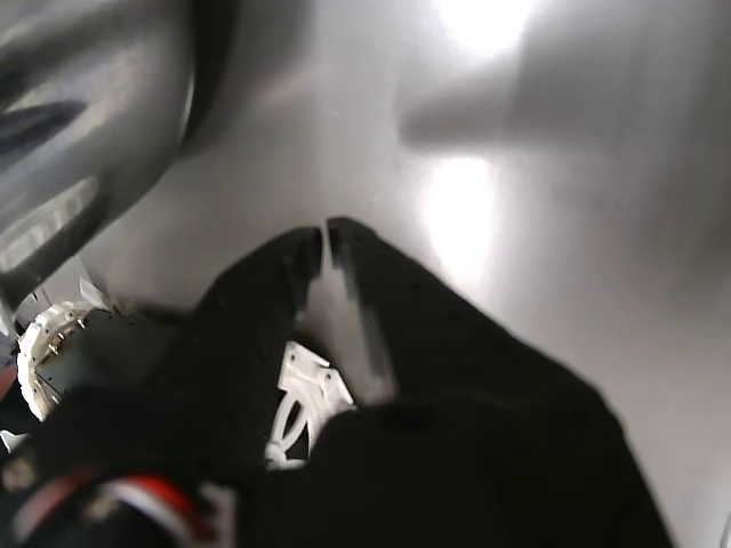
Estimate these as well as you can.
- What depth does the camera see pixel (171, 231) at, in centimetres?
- 23.3 centimetres
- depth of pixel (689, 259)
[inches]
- 4.0 inches
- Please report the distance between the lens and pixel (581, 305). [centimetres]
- 13.3 centimetres
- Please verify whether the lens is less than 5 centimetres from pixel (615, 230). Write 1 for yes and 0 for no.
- 0
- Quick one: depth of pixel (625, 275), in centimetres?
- 11.8 centimetres
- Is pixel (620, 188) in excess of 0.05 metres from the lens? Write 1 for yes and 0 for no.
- 1
